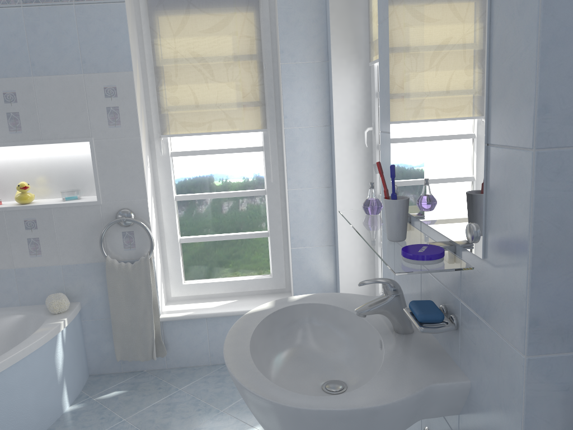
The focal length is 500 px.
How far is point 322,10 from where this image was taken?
255 cm

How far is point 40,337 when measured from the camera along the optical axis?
2.33 m

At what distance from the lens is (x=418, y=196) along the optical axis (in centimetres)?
127

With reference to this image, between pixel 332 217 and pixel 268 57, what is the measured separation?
958 millimetres

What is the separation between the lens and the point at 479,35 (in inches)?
34.3

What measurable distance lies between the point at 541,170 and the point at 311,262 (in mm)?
2110

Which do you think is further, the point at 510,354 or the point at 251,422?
the point at 251,422

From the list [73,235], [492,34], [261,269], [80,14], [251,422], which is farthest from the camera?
[261,269]

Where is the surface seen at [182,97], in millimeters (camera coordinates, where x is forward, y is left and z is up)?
(2756, 577, 654)

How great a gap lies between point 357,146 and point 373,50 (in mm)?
490

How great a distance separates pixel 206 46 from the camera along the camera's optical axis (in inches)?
107

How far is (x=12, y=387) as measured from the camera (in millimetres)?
2168

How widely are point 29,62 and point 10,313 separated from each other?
4.36ft

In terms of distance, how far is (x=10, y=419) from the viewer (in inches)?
85.1

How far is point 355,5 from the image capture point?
2.47 meters

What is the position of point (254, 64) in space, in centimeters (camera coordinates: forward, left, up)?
(275, 18, 83)

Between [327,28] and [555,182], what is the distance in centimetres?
203

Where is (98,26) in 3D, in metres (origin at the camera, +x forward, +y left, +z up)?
(2.50, 0.95, 0.95)

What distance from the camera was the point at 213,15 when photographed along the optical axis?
106 inches

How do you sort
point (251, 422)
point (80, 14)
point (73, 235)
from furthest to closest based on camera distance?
1. point (73, 235)
2. point (80, 14)
3. point (251, 422)

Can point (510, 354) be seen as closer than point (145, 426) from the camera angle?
Yes

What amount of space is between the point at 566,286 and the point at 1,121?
2.67m

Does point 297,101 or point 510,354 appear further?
point 297,101
